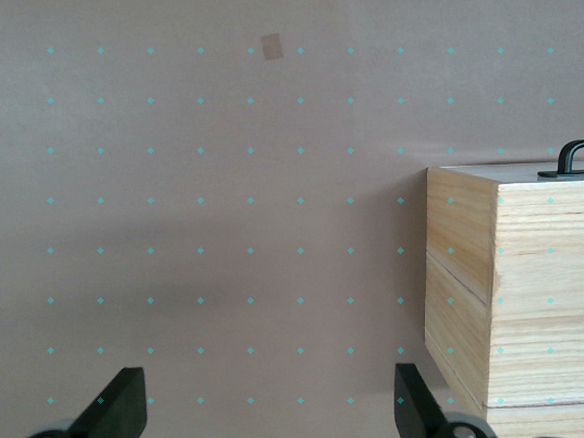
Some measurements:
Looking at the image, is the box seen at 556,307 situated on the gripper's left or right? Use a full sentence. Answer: To center on the box seen at 556,307, the arm must translate right.
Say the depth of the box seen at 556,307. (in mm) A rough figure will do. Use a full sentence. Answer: The estimated depth of the box seen at 556,307 from the camera is 376 mm.
